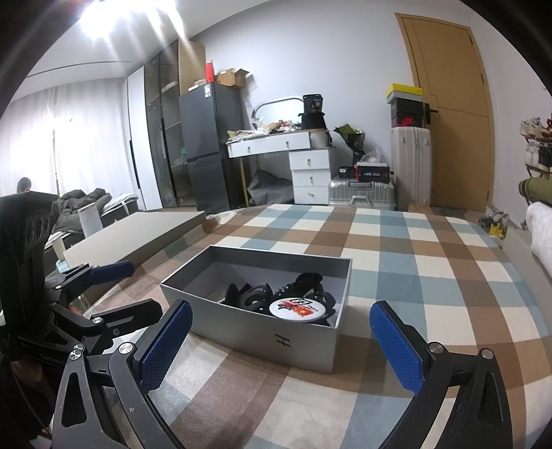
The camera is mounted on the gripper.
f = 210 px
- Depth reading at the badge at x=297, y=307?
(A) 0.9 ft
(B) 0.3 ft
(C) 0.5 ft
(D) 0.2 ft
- C
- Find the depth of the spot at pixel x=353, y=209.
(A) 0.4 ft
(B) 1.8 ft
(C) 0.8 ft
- B
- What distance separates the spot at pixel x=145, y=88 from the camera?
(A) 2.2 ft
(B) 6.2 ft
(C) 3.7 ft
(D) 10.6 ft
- B
